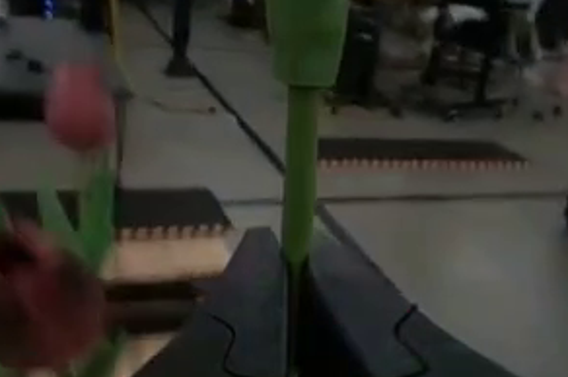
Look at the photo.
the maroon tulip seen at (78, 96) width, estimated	0.033 m
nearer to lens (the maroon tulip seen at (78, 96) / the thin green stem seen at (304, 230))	the thin green stem
